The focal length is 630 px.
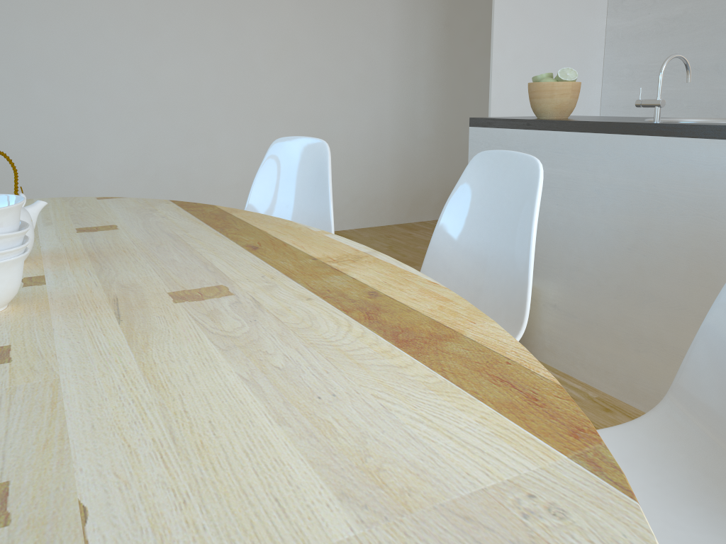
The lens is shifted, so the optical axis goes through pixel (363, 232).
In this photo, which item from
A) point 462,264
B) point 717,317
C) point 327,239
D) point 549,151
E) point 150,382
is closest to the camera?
point 150,382

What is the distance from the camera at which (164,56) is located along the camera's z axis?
13.8ft

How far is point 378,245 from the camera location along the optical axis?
14.9 ft

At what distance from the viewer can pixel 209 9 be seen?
429 cm

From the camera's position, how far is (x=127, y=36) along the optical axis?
13.4 feet

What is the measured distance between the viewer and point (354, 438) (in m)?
0.56

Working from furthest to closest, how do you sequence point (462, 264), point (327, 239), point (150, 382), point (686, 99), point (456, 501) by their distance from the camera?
point (686, 99) → point (462, 264) → point (327, 239) → point (150, 382) → point (456, 501)

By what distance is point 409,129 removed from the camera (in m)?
5.22

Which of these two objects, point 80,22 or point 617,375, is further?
point 80,22

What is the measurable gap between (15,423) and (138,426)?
0.12 m

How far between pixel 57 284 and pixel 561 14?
378 cm

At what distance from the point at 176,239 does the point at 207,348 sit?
0.66 metres

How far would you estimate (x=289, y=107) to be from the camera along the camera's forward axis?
15.4 ft

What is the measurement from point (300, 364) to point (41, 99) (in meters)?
3.87

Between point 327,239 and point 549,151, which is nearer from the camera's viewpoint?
point 327,239

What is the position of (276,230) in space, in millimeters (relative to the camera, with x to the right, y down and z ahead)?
(-203, -4, 1464)

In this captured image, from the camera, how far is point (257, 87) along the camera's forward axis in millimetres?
4544

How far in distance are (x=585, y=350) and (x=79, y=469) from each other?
208 centimetres

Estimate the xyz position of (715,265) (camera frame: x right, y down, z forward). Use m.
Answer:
(1.02, 0.10, 1.82)

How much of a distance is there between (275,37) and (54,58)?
1470 mm

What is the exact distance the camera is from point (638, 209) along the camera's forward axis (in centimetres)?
203

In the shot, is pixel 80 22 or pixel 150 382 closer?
pixel 150 382

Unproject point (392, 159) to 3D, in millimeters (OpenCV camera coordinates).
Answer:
(243, -602, 5190)
